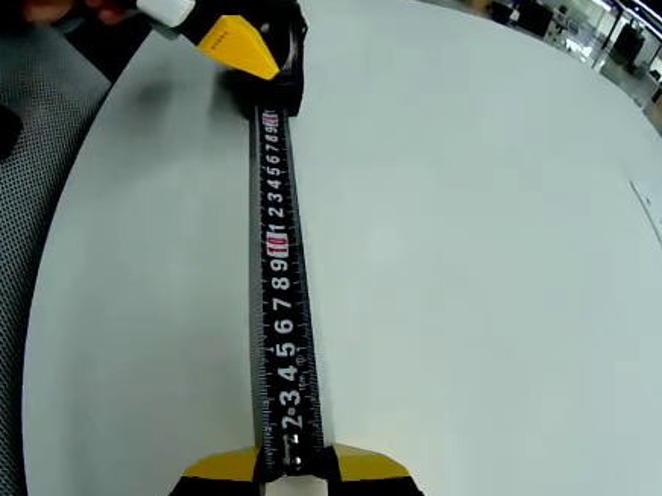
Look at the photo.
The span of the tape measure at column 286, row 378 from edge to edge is 23 mm.
